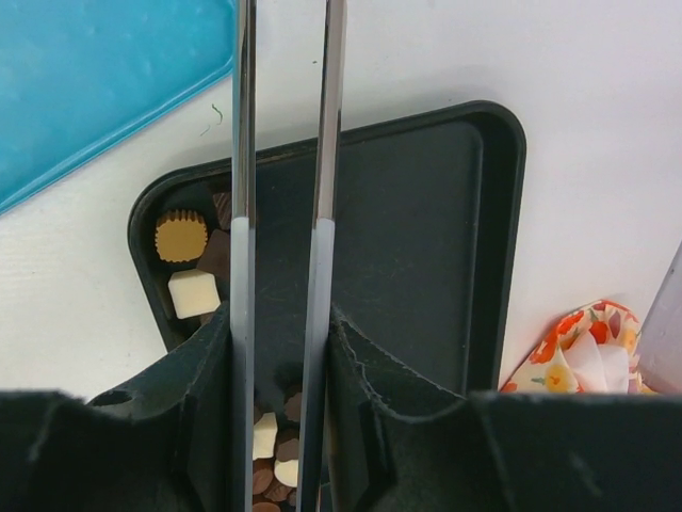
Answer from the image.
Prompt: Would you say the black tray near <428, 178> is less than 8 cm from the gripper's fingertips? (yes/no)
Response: no

